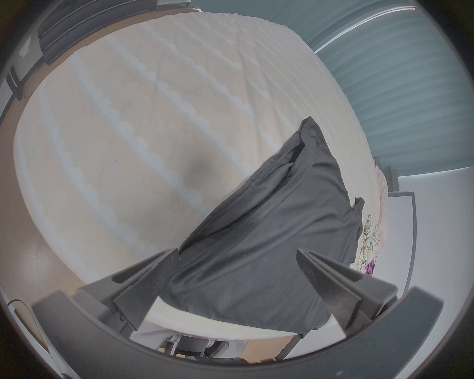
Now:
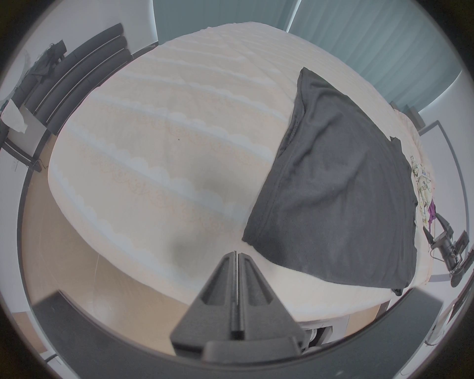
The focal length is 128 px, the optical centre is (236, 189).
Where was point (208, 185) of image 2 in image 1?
[129, 221]
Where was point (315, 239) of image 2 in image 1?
[213, 288]
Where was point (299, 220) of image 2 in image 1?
[202, 272]
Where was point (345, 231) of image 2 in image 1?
[249, 286]
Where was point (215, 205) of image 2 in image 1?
[132, 240]
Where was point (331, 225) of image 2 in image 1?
[234, 280]
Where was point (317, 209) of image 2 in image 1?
[223, 266]
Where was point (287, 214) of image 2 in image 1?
[192, 265]
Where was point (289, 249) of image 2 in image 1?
[186, 289]
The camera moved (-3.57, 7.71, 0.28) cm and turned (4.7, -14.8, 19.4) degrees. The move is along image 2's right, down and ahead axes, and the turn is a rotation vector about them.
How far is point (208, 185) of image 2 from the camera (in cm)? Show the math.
Match in image 1: (129, 221)
Lens distortion: too large to triangulate
Depth by eye ≈ 12.3 cm
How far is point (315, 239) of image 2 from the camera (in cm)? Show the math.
Match in image 1: (213, 288)
Lens distortion: too large to triangulate
Depth by eye ≈ 11.8 cm
